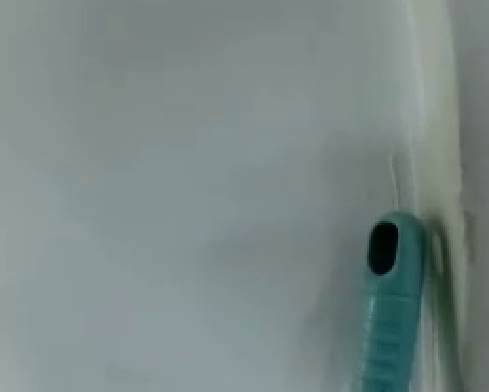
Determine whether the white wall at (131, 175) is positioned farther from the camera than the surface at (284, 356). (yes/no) yes
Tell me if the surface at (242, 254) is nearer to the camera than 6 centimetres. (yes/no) no
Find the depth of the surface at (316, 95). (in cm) Approximately 11 centimetres.
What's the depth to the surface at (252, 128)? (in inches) That's 5 inches.
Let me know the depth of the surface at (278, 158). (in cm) Looks like 12 centimetres.
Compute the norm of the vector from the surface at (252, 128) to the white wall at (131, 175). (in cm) They're about 6 centimetres apart.
